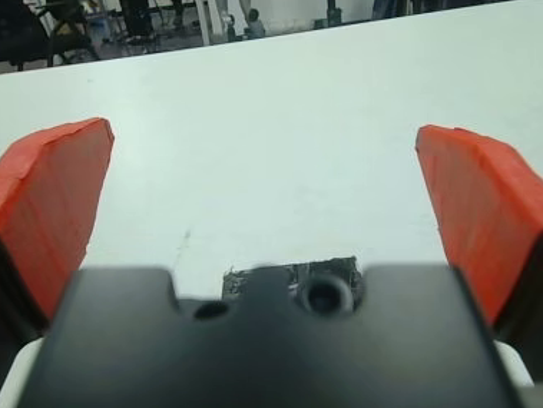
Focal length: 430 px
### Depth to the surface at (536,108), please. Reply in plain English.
The surface at (536,108) appears at a camera distance of 32.8cm.

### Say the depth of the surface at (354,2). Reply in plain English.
From the lens, the surface at (354,2) is about 336.6cm away.

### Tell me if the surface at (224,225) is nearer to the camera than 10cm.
no

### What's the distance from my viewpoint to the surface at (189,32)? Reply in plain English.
Looking through the camera, the surface at (189,32) is about 396.3cm away.

